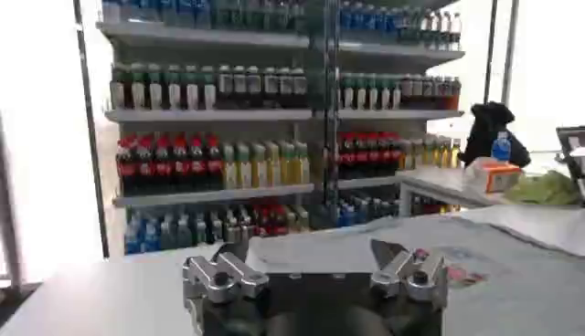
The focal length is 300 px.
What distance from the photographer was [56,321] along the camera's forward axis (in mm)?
404

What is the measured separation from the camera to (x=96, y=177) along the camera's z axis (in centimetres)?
112.5

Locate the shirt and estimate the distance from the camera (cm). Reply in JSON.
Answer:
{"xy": [512, 264], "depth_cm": 55.3}

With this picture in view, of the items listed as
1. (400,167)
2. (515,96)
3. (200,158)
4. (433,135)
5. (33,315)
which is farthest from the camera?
(515,96)

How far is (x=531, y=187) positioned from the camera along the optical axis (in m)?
0.964

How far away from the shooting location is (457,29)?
173.0 centimetres

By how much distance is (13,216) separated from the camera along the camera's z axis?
5.396 feet

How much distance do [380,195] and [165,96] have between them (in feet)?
4.118

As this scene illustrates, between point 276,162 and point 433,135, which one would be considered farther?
point 433,135

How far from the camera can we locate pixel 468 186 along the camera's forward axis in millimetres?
1162

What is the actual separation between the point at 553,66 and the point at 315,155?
2.684 meters

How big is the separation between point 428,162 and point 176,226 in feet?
4.520

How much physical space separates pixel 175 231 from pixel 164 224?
58 millimetres

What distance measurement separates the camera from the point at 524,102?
2691 mm

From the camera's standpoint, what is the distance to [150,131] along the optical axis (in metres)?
1.542

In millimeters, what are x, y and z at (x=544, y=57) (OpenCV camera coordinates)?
(2220, -1016, 2650)

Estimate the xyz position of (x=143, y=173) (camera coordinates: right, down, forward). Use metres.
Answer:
(-0.627, 0.005, 1.260)

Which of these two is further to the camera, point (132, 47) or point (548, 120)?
point (548, 120)
